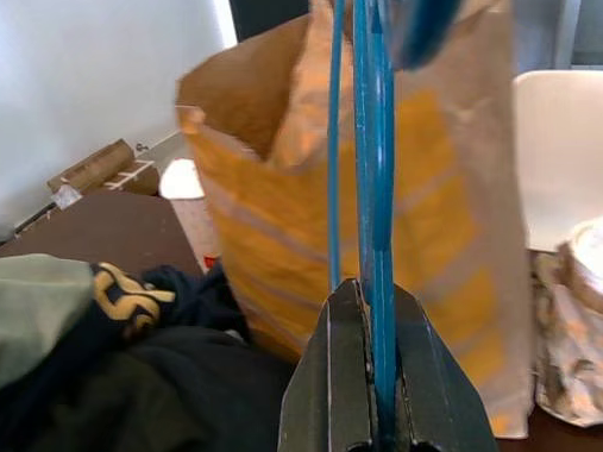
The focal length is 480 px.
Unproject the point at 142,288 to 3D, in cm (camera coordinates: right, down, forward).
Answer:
(-11.4, 4.5, 35.2)

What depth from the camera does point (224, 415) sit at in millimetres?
250

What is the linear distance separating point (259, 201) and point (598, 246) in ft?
0.641

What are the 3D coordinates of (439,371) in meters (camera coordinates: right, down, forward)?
(0.021, 0.022, 0.072)

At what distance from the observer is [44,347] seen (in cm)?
26.3

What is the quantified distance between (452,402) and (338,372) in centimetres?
1.7

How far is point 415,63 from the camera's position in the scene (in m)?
0.061

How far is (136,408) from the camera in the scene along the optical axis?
0.797ft

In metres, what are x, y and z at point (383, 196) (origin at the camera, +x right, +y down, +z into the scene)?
(0.012, -0.004, 0.071)

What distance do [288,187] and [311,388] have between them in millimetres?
152

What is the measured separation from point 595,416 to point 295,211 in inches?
9.25

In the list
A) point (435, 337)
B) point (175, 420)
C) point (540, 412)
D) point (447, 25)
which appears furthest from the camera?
point (540, 412)

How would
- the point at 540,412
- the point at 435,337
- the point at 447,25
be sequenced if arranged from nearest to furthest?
the point at 447,25
the point at 435,337
the point at 540,412

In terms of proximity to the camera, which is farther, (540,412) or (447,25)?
(540,412)

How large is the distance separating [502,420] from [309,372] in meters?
0.269

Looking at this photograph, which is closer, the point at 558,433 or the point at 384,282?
the point at 384,282

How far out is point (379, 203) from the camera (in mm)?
72

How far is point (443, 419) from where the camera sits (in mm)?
65

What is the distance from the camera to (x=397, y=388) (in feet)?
0.233

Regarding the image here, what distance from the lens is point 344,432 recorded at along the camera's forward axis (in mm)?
64

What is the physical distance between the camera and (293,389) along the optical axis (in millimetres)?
74

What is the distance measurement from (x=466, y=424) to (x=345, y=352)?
21 mm

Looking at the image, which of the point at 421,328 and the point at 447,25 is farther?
the point at 421,328
